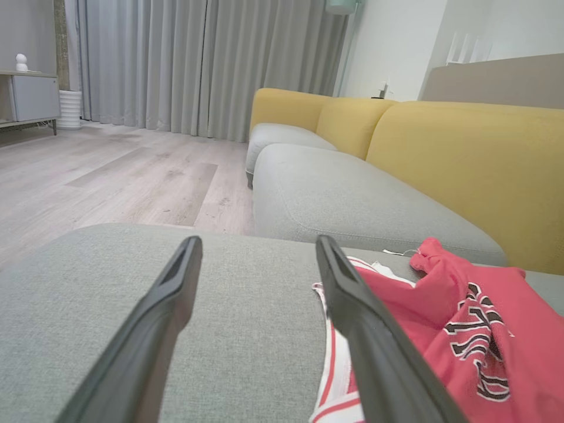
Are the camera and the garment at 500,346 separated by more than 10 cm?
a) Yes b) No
a) Yes

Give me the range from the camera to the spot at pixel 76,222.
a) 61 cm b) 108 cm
b) 108 cm

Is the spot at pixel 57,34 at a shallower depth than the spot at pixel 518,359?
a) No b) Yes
a) No

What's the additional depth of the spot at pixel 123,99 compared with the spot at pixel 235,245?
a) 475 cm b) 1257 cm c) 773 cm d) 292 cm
d) 292 cm

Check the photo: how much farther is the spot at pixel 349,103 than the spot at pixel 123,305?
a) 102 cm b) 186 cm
b) 186 cm

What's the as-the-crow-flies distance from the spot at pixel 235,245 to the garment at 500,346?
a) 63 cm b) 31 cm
b) 31 cm

